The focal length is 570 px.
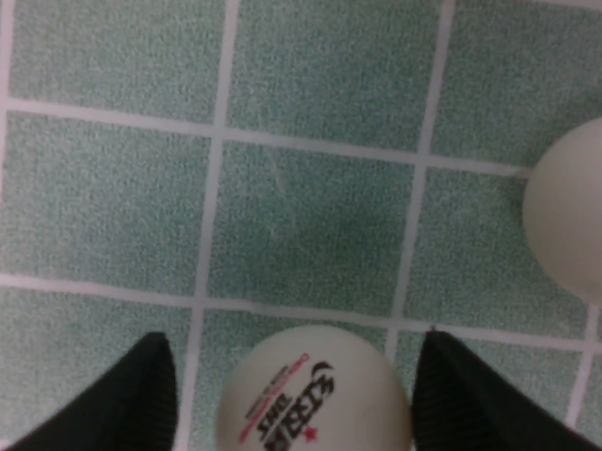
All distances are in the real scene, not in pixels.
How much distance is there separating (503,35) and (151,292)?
10.3 cm

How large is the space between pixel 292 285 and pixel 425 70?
0.060 meters

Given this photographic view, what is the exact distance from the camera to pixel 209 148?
0.132m

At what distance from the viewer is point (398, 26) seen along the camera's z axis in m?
0.133

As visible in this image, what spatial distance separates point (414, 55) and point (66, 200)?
88mm

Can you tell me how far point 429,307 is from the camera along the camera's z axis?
0.142 m

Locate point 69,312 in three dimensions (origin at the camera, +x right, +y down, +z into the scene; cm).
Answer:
(-5.5, 2.1, 13.3)

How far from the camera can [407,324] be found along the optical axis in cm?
14.2

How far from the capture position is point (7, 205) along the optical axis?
0.129 m

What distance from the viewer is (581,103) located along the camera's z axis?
139mm

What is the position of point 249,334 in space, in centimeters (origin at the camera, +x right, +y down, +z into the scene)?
(-1.3, 2.7, 13.8)

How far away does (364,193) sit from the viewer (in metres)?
0.137

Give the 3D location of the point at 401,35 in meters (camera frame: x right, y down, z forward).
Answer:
(0.023, -0.044, 0.133)

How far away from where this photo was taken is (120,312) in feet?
0.442

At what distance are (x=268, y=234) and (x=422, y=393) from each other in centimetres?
5.1

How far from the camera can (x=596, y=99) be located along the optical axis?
0.455 ft

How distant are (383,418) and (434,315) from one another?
0.048 metres

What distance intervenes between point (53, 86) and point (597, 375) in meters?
0.151
